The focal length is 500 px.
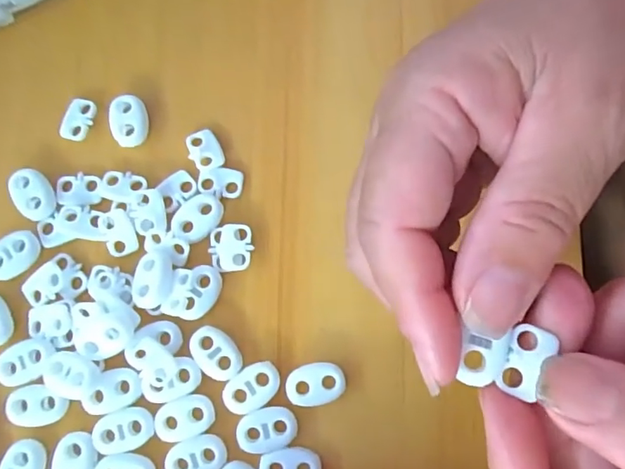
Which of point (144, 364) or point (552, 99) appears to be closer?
point (552, 99)

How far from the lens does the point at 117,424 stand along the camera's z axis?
187 millimetres

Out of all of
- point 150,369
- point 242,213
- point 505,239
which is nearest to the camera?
point 505,239

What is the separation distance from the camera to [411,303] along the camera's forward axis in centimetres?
11.9

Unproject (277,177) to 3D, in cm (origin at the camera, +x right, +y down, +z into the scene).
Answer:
(-1.5, -2.4, 21.3)

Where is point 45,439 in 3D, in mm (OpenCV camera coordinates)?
(-100, 77, 189)

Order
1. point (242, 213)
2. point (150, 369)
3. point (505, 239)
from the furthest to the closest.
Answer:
point (242, 213) > point (150, 369) > point (505, 239)

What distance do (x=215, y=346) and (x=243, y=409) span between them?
0.026 metres

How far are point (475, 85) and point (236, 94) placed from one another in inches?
5.17

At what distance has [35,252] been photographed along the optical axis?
0.202 meters

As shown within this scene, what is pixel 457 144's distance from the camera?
11.9 cm

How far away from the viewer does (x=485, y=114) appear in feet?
0.396

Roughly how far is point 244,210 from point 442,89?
10.9 centimetres

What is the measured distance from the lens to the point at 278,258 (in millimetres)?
206

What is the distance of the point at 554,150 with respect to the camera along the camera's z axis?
11.6 centimetres

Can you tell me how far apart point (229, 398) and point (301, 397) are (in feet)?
0.089

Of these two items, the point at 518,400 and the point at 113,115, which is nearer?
the point at 518,400

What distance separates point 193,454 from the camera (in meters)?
0.185

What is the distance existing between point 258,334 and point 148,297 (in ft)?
0.146

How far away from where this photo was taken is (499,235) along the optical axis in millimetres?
118

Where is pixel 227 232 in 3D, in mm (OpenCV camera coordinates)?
(-34, -1, 202)

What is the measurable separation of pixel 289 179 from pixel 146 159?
2.39 inches

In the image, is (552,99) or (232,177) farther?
(232,177)
